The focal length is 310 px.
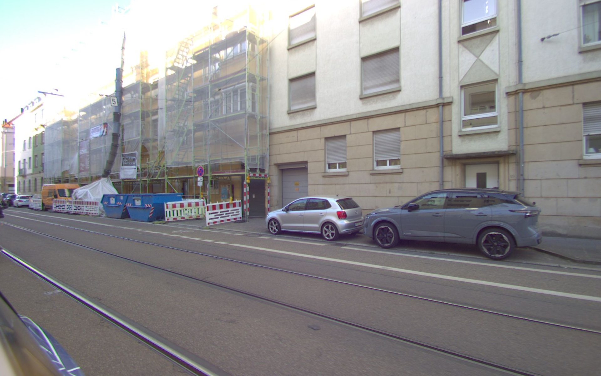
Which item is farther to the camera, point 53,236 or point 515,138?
point 53,236

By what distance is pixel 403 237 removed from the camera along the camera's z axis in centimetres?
896

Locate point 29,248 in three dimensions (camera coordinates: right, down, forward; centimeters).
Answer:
(-749, 167, 878)

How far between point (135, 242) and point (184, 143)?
10124mm

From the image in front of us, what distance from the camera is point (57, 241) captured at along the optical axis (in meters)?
9.90

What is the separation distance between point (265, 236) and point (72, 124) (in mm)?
33323

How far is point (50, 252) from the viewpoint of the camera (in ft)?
26.4

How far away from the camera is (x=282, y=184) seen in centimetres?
1730

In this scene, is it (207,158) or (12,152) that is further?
(12,152)

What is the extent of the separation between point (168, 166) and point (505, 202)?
18449 mm

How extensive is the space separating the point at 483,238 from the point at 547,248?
5.92ft

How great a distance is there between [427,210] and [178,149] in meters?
15.9

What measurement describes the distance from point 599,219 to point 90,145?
3449 centimetres

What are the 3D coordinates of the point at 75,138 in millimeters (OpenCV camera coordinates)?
(-23849, -5030, 33820)

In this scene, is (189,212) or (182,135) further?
(182,135)

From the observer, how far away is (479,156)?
10786 millimetres

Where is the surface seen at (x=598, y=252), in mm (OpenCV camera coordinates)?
(6927, 1451, 7152)

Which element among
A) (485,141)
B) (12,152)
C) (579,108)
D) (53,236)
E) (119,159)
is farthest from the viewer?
(12,152)

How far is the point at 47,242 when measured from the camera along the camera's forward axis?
381 inches

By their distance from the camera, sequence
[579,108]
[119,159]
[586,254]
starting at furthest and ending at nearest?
1. [119,159]
2. [579,108]
3. [586,254]

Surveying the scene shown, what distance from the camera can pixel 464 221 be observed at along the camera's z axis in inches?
297

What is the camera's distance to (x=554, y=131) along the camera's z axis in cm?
949

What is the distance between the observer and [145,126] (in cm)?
2615
